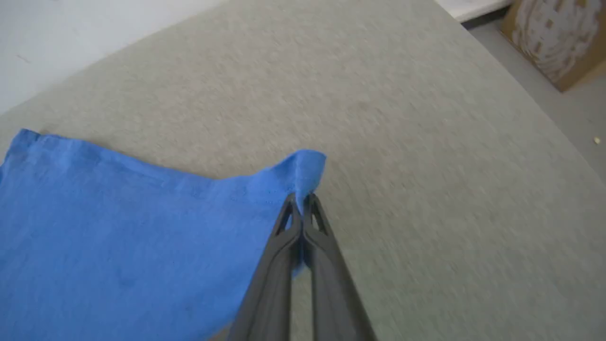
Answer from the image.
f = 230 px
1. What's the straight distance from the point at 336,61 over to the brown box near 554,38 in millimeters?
~634 mm
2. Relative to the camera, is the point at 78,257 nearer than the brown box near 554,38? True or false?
True
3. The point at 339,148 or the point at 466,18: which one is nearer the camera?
The point at 339,148
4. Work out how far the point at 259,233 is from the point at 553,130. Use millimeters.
~236 mm
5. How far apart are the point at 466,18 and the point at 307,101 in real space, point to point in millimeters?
~655 mm
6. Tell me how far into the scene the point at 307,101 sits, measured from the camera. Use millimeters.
~197 mm
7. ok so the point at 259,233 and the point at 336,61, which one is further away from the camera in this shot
The point at 336,61
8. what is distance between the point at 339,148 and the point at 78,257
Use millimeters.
~212 mm
